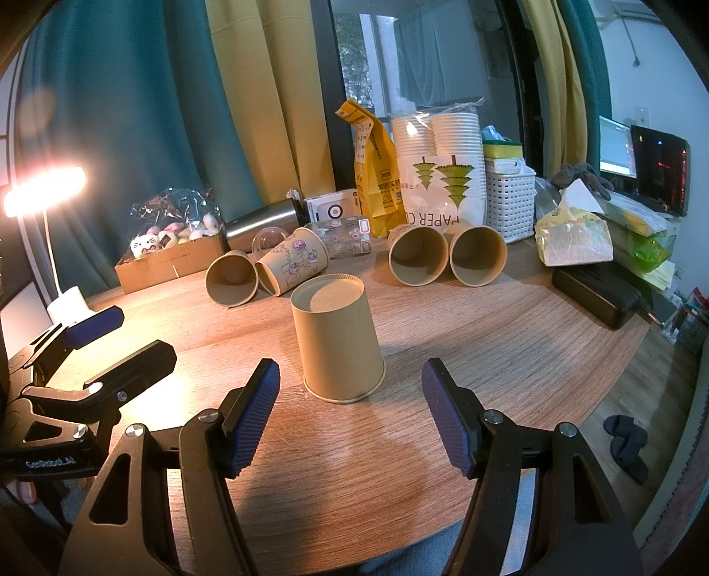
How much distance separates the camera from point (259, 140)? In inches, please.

18.0

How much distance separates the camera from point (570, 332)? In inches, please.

7.9

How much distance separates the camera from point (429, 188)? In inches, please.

14.4

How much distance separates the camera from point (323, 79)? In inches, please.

20.2

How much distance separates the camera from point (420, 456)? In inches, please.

5.7

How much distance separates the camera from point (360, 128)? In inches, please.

18.7

